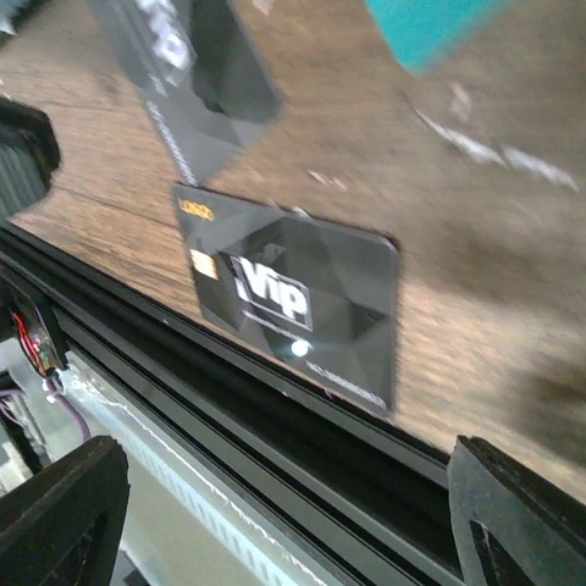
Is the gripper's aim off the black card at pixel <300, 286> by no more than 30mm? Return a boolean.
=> true
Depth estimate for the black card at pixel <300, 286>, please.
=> 130mm
